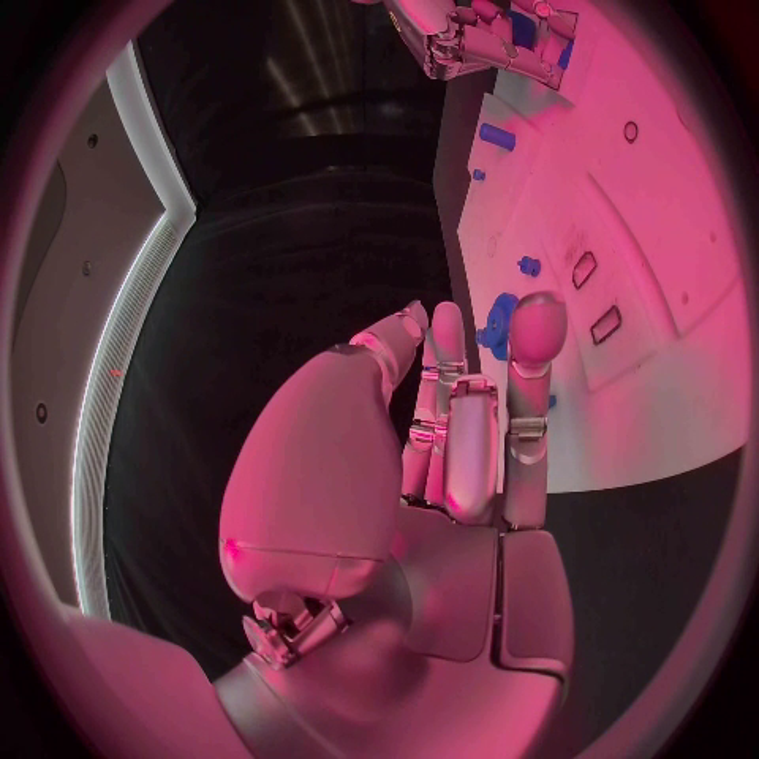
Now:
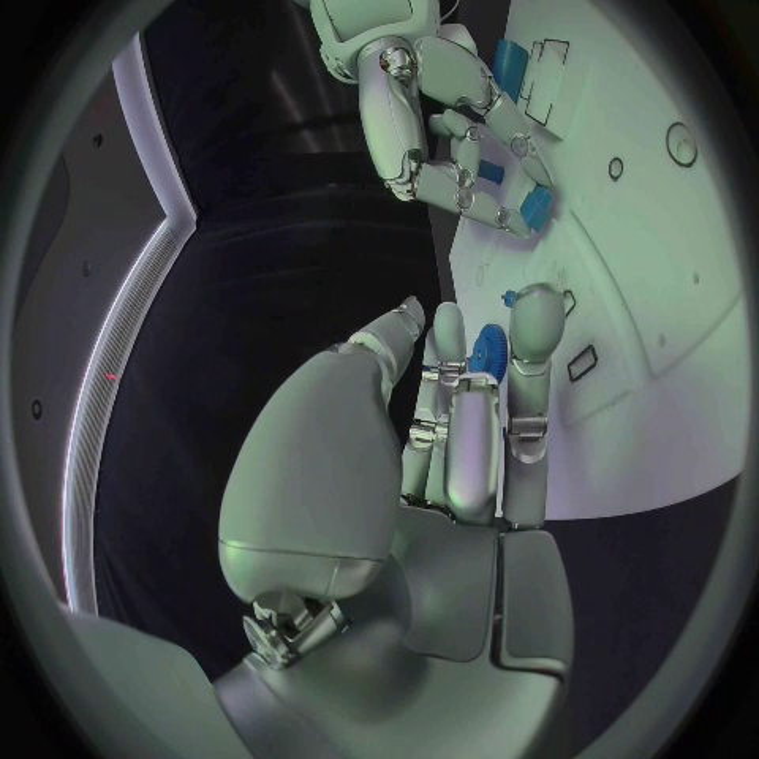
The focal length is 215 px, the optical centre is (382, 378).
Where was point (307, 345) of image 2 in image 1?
[313, 328]
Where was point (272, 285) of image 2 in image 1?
[275, 270]
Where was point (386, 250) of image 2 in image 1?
[390, 230]
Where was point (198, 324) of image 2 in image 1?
[201, 315]
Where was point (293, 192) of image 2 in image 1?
[293, 177]
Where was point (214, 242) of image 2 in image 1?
[214, 232]
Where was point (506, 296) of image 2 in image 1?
[522, 262]
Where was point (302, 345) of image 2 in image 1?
[308, 328]
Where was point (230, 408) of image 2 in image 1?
[236, 396]
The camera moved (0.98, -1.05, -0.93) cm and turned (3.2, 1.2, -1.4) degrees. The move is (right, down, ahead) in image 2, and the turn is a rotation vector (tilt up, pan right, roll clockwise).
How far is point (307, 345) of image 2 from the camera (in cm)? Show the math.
Match in image 1: (313, 328)
Lens distortion: too large to triangulate
Depth ≈ 67.7 cm
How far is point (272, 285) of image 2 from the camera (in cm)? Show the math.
Match in image 1: (275, 270)
Lens distortion: too large to triangulate
Depth ≈ 77.8 cm
